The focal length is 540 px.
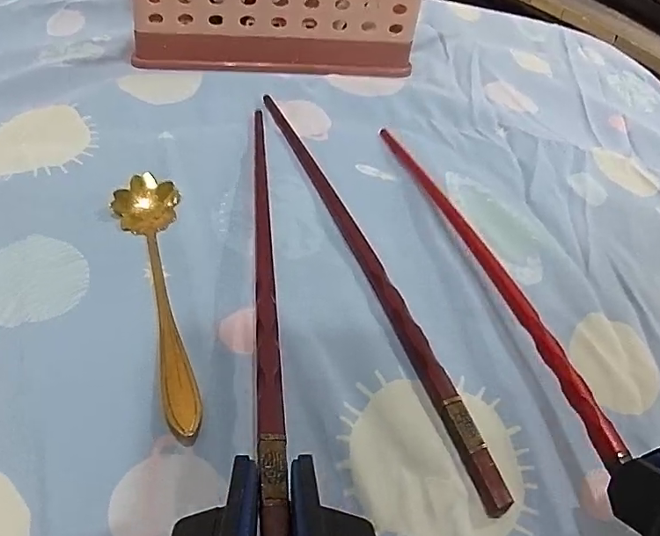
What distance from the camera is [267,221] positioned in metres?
0.217

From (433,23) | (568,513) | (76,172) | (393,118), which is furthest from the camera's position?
(433,23)

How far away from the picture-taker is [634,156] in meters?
0.323

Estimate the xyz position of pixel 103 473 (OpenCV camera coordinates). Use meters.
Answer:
(-0.063, 0.057, 0.135)

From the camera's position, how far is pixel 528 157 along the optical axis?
290mm

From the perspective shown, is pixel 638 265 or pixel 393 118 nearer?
pixel 638 265

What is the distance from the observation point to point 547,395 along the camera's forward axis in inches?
7.09

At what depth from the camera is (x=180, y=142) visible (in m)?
0.253

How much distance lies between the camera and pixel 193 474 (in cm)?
14.0

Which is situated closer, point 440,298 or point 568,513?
point 568,513

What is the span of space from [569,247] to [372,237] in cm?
10.0

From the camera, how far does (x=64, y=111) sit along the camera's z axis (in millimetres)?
263

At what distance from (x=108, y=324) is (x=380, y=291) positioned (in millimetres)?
98

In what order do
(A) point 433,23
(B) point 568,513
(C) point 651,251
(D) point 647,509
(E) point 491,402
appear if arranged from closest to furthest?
(D) point 647,509 → (B) point 568,513 → (E) point 491,402 → (C) point 651,251 → (A) point 433,23

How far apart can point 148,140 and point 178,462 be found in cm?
16.9

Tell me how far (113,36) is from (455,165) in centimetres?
25.9

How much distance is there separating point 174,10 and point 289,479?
284 millimetres

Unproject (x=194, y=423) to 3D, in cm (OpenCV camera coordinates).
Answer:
(-3.9, 4.5, 14.8)

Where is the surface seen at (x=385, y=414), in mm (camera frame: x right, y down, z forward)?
(18, 45, 164)

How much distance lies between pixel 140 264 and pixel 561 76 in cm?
36.3

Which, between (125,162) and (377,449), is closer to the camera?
(377,449)

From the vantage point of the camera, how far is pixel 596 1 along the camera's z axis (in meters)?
0.696

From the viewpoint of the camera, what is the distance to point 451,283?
0.212m
